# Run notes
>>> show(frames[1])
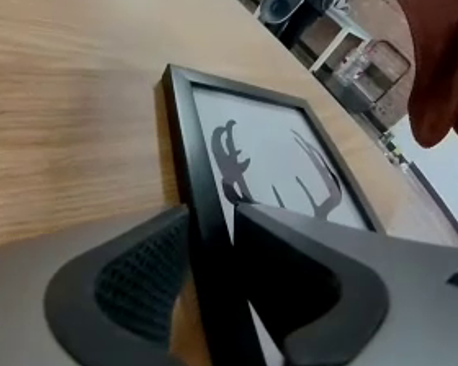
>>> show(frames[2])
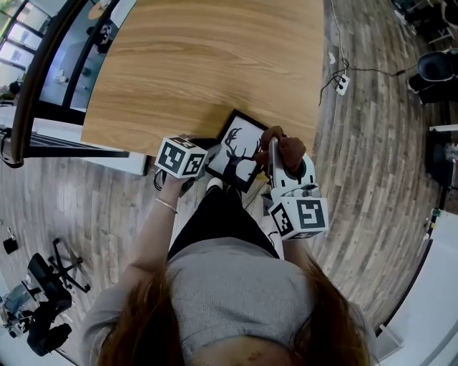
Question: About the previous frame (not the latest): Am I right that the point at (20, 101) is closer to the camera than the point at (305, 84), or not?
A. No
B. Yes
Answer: B.

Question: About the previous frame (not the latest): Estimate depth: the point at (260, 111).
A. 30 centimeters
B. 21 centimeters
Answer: B.

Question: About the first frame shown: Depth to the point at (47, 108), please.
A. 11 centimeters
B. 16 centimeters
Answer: A.

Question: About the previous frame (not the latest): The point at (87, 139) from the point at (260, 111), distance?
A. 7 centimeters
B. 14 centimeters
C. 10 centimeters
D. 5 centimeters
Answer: B.

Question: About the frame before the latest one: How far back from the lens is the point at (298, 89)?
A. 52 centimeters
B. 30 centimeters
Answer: B.

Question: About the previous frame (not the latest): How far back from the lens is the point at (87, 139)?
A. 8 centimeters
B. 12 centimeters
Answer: B.

